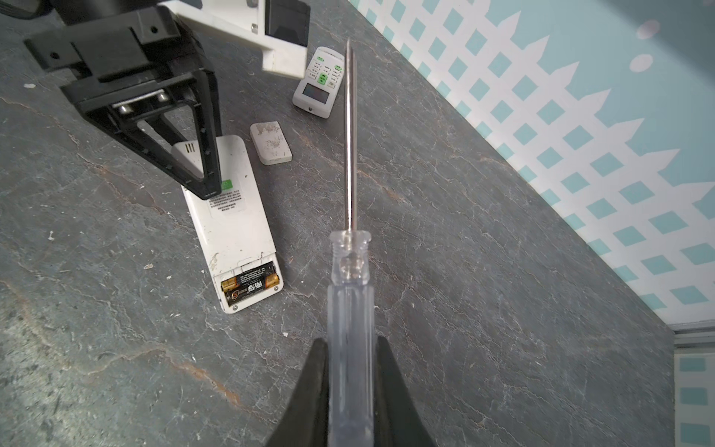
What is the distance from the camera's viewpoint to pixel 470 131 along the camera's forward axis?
48.8cm

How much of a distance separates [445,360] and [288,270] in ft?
0.62

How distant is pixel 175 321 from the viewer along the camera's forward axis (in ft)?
0.68

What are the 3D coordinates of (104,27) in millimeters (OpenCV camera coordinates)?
(-122, -86, 123)

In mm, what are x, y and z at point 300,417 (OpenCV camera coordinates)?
(-13, 49, 64)

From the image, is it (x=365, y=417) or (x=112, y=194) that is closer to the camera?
(x=365, y=417)

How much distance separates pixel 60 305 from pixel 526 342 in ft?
1.52

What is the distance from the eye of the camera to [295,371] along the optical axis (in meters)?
0.22

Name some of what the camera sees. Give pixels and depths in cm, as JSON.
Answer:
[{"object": "screwdriver", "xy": [350, 309], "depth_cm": 8.5}, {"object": "remote", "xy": [228, 224], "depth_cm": 22.0}]

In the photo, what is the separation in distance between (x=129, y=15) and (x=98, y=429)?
0.784 ft

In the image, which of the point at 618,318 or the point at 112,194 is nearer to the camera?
the point at 112,194

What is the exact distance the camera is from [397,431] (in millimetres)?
60

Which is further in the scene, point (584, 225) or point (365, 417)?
point (584, 225)

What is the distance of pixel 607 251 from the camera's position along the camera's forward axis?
47.1 cm

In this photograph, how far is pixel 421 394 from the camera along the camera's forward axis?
0.24 m

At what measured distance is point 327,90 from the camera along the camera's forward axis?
1.236 feet

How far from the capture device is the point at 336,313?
8.6cm

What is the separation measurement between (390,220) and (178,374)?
252mm
